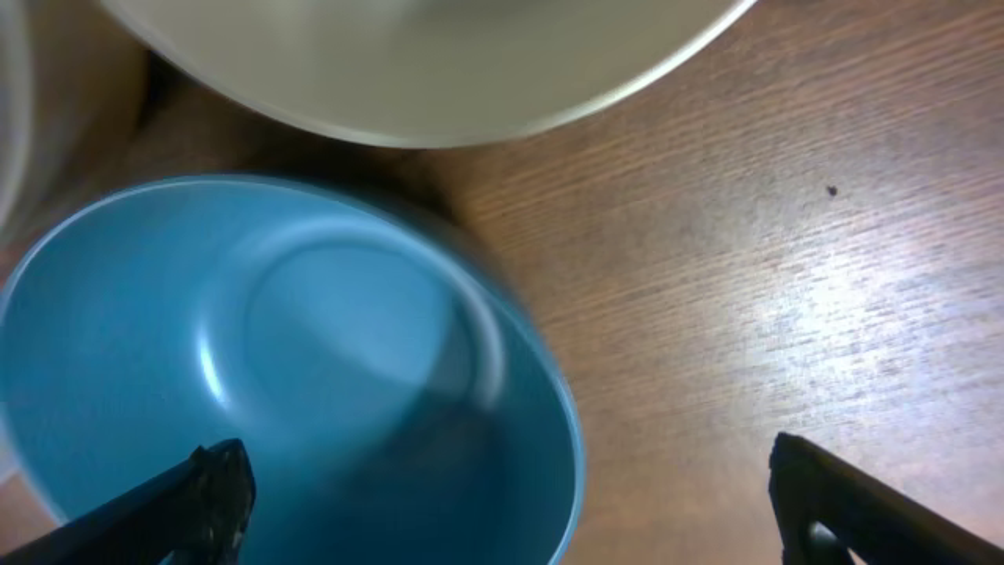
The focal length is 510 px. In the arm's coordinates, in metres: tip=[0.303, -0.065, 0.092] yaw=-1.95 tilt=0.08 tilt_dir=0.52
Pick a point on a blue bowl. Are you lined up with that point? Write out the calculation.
Blue bowl: at (256, 311)
Where the gripper would land: (515, 273)
Gap right in the image ≈ -0.103 m
Gap up in the image ≈ -0.018 m
Image right, in the arm's axes = (cos(yaw), sin(yaw)) = (cos(-1.95), sin(-1.95)) = (-0.370, -0.929)
Image up, in the arm's axes = (-sin(yaw), cos(yaw)) = (0.929, -0.370)
Move = gap right · image right + gap up · image up = -0.103 · (-0.370, -0.929) + (-0.018) · (0.929, -0.370) = (0.021, 0.102) m
New position = tip + move = (0.303, -0.065) + (0.021, 0.102) = (0.324, 0.037) m
Distance to move = √(0.021² + 0.102²) = 0.104 m
Lined up (within 0.02 m)? 0.104 ≥ 0.02, so no
